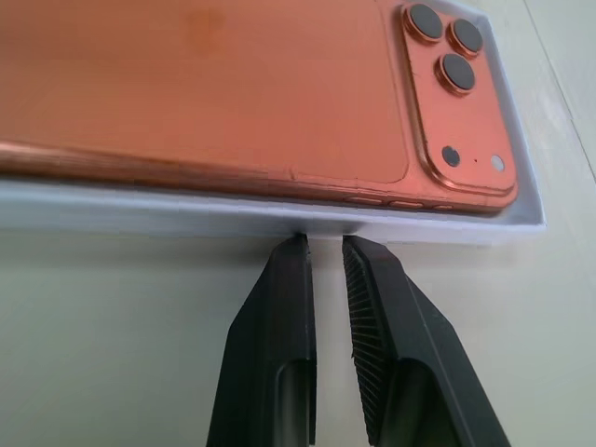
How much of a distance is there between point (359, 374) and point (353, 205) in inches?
1.58

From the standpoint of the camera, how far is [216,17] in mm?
90

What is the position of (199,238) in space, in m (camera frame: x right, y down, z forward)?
(-0.023, 0.004, 0.093)

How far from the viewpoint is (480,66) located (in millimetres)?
130

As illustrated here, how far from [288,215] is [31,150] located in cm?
5.1

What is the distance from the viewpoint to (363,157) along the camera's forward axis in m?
0.094

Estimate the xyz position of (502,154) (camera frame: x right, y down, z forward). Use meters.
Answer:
(0.068, -0.023, 0.118)

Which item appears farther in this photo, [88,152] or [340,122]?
[340,122]

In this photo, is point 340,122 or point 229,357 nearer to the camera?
point 229,357

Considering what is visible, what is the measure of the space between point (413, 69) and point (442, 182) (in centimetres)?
3.8

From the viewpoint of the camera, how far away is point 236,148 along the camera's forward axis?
78 mm

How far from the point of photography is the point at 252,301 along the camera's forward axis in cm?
6.9

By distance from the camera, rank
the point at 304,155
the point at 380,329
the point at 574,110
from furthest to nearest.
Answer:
the point at 574,110, the point at 304,155, the point at 380,329

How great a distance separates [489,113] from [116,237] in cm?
12.1

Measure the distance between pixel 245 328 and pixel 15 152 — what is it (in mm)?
51

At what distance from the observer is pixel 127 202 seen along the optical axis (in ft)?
0.234

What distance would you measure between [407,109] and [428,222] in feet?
0.111

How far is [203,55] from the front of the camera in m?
0.084

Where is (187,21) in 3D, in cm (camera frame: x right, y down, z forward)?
(-2.5, -4.8, 8.6)

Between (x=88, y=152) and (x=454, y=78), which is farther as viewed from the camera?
(x=454, y=78)

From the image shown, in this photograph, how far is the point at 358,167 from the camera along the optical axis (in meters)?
0.092

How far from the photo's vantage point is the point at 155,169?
71 millimetres

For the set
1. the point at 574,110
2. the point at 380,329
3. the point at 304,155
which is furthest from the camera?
the point at 574,110
